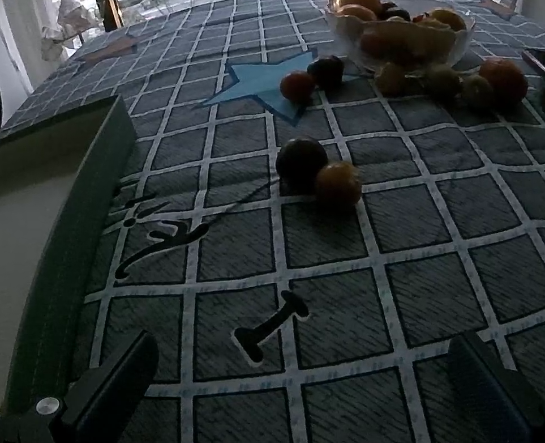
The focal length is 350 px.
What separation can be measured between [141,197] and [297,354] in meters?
0.123

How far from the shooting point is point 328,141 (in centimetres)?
19.6

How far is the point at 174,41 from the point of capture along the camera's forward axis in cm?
39.3

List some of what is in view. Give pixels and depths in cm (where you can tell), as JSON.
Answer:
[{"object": "glass bowl", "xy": [403, 37]}, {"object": "small orange fruit", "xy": [339, 183], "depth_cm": 14.9}, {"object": "dark plum", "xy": [301, 161], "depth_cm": 16.1}]

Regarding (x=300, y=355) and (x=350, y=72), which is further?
(x=350, y=72)

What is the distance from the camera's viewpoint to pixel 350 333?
0.119m

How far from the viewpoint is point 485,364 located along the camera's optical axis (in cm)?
7.8

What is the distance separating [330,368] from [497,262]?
0.084 meters

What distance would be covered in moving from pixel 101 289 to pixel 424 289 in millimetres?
139

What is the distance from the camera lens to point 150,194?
0.614ft

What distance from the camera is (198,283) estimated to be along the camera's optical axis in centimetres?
14.3

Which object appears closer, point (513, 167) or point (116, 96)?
point (513, 167)

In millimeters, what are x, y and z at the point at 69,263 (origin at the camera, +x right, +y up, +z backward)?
(-91, -18, -136)

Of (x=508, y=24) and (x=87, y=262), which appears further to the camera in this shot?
(x=508, y=24)

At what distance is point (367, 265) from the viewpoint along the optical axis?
0.449ft

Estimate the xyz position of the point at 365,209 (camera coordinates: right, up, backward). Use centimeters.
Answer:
(4.3, 0.6, -15.8)

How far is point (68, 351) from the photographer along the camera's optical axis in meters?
0.120

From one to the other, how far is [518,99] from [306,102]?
156 millimetres
